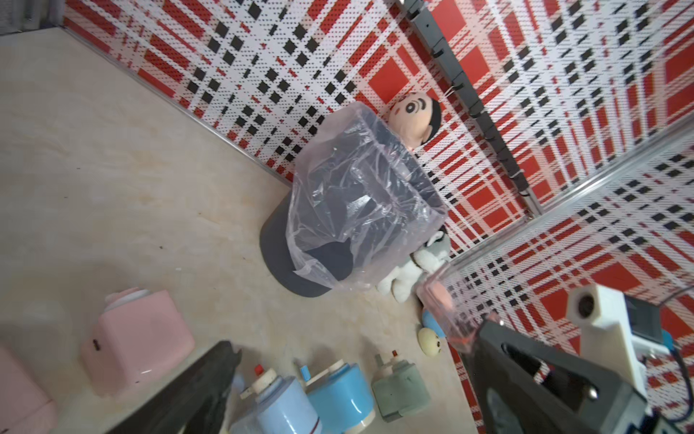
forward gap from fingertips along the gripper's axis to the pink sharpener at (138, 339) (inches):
3.0
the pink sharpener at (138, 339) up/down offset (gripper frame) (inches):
down by 3.6
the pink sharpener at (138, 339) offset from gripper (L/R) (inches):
left by 7.1
